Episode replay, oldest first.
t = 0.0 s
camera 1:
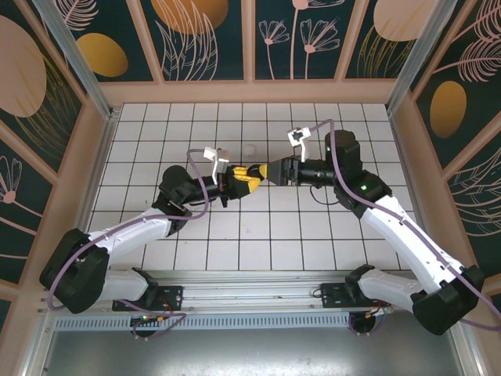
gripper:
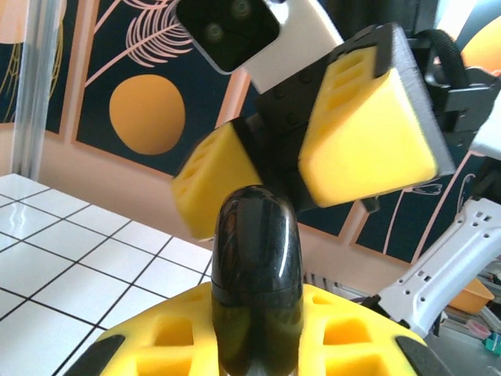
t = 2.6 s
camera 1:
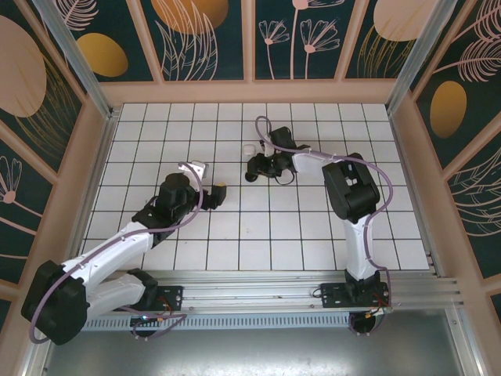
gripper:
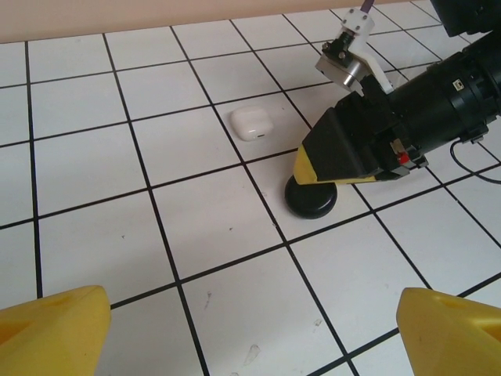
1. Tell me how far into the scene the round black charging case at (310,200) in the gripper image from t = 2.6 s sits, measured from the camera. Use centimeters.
28.8 cm.
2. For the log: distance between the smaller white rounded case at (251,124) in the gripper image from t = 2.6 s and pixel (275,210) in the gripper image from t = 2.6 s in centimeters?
10.8 cm.
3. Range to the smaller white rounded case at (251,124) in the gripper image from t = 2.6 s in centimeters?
34.8 cm.
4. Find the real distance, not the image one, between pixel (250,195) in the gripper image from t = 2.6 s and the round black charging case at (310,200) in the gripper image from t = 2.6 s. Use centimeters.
6.0 cm.
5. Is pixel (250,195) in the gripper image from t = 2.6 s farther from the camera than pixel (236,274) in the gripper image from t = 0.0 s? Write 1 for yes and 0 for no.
1
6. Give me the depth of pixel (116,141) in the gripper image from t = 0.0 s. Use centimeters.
71.9 cm.
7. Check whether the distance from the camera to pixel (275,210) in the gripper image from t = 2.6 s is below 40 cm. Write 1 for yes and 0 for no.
1
